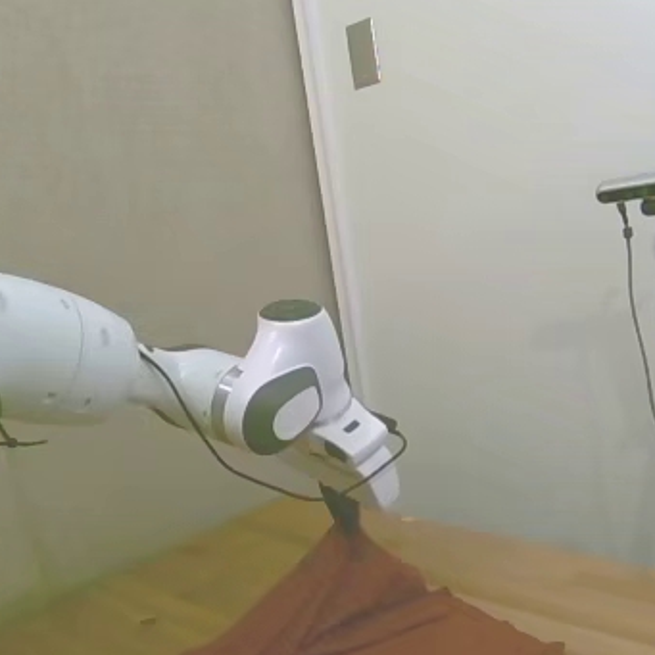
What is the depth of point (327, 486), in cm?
98.4
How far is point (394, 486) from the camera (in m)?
0.911
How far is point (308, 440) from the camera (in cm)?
88.5
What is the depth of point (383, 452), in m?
0.893
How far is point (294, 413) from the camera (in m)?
0.794
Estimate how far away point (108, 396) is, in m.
0.595
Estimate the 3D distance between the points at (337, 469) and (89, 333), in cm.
40.5
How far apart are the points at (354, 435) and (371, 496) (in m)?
0.078
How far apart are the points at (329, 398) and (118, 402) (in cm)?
29.7
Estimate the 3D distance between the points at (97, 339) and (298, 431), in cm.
27.1
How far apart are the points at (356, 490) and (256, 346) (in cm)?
22.6
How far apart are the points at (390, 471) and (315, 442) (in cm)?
9.6
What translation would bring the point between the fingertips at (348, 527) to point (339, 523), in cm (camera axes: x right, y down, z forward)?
-1.2, -0.7, -1.3
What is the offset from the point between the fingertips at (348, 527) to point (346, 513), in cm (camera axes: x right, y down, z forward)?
0.0, -2.4, -3.8
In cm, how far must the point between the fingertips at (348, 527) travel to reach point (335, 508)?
4.6
